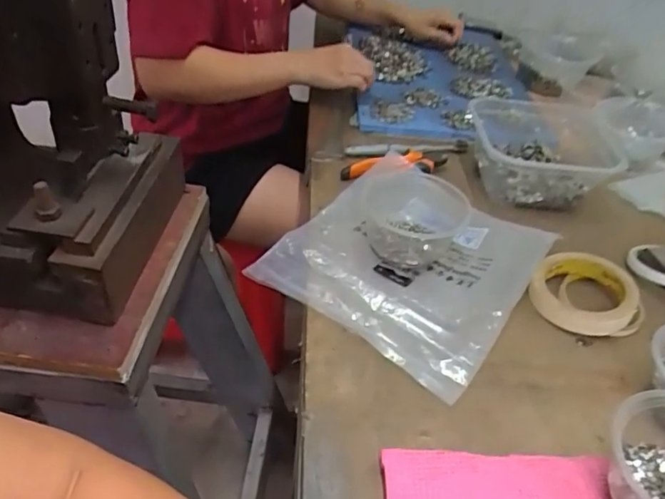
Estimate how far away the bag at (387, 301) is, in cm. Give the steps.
Edges: (272, 246), (475, 375)
True size ≈ 25.5 cm
Size in the image = sqrt((475 - 272)^2 + (375 - 246)^2) = 241 px
Focal length ≈ 530 px
Depth = focal length * true size / size in the image = 530 * 25.5 / 241 = 56.1 cm
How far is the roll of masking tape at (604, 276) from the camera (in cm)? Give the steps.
Edges: (528, 293), (640, 293)
True size ≈ 11.4 cm
Size in the image = 640 - 528 = 112 px
Depth = focal length * true size / size in the image = 530 * 11.4 / 112 = 53.9 cm
